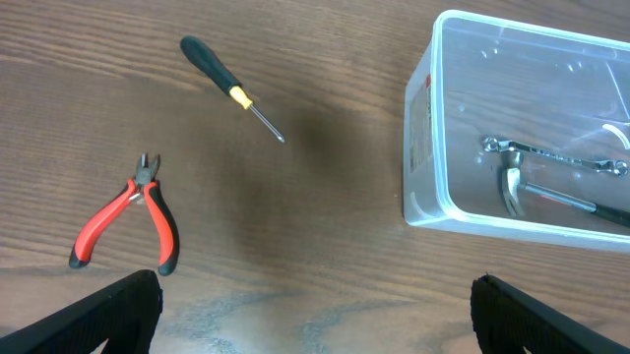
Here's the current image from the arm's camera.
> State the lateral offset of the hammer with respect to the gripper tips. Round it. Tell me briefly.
0.21 m right.
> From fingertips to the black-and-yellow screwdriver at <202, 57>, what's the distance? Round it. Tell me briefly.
About 0.31 m from the black-and-yellow screwdriver.
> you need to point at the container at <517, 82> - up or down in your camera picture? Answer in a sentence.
Move the hand up.
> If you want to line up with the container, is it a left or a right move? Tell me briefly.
The container? right.
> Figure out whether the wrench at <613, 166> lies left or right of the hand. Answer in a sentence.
It's right for the wrench at <613, 166>.
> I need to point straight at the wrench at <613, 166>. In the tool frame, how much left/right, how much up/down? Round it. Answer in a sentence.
You'd move 0.34 m right and 0.08 m down.
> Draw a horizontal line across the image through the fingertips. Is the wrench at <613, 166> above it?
Yes.
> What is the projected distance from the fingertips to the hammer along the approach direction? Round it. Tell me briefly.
0.23 m more.
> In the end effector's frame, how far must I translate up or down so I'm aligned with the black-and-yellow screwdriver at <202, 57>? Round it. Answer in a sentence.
Move the gripper 0.04 m up.
